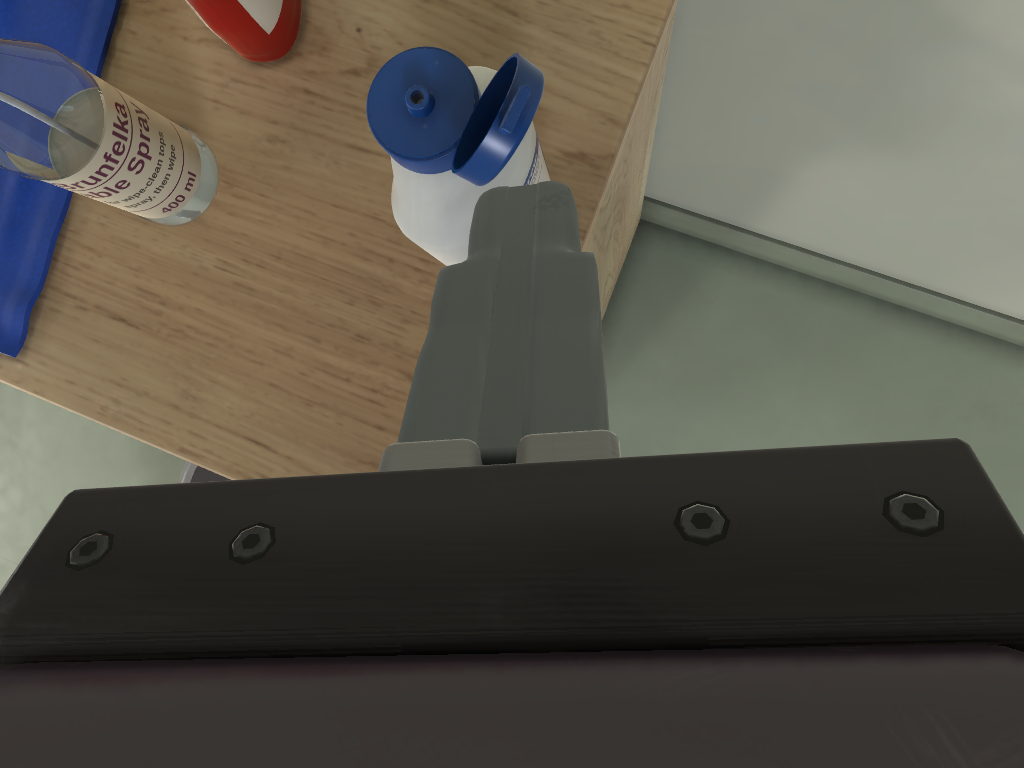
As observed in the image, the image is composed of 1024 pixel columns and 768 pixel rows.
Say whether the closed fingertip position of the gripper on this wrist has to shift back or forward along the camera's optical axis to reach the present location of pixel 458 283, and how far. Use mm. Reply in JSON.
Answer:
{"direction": "back", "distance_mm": 36}

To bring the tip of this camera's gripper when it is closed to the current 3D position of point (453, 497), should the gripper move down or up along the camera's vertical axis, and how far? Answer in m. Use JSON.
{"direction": "down", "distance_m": 0.042}

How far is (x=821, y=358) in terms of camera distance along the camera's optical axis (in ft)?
3.893

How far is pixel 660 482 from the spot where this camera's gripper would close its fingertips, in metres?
0.095

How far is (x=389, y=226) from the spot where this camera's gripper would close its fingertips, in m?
0.318

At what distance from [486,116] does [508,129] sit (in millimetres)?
43

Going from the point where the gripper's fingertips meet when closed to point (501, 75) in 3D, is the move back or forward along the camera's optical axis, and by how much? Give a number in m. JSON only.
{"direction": "forward", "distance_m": 0.069}

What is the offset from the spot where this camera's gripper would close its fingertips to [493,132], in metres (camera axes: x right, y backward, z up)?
(-0.010, -0.044, 0.041)

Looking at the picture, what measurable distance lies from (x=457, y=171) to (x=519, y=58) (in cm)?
3.7

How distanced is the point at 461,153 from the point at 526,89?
0.139 feet

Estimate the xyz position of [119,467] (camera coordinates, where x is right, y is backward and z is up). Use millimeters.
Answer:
(-794, -1381, -169)

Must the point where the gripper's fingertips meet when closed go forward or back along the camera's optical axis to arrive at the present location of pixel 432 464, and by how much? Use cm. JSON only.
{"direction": "back", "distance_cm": 6.7}

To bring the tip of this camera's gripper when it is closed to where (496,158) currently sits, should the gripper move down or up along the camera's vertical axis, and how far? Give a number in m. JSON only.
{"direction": "up", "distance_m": 0.035}

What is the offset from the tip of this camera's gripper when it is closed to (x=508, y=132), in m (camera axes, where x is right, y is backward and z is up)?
(-0.005, -0.041, 0.039)

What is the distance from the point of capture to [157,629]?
0.062m

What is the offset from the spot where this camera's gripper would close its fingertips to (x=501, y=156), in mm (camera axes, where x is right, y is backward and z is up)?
(-8, -49, 35)

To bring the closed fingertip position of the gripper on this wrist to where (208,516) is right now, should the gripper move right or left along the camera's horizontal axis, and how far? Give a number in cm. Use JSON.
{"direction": "left", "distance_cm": 3.6}

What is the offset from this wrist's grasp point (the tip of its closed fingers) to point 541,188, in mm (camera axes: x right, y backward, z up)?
(1, 14, 8)

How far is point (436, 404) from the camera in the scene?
93 millimetres

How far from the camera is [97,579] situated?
0.219ft
